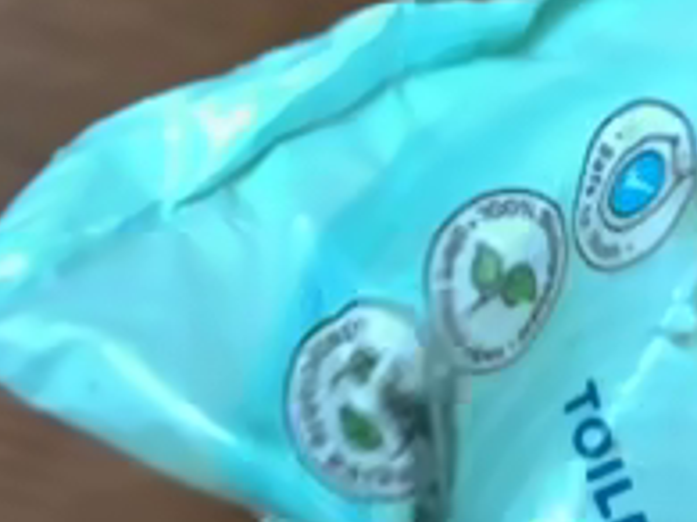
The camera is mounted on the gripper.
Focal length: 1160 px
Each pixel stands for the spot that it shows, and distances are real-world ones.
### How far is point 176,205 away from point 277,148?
10mm

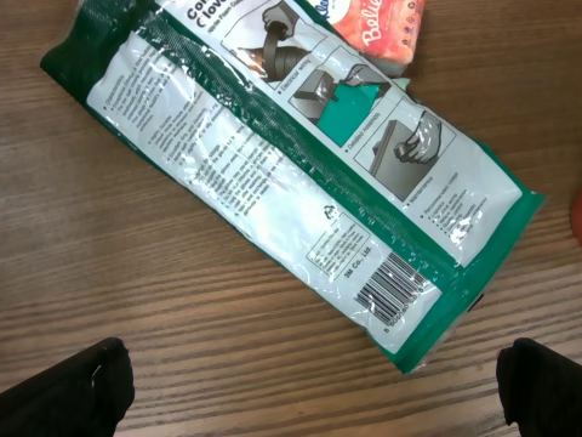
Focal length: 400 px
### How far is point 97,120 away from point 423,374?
269mm

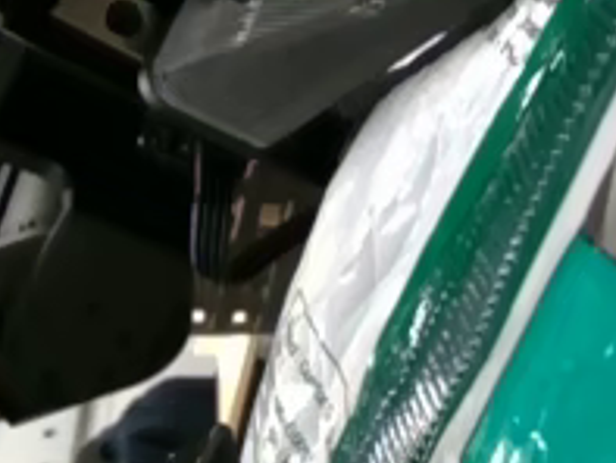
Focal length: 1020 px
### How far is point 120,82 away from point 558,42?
105mm

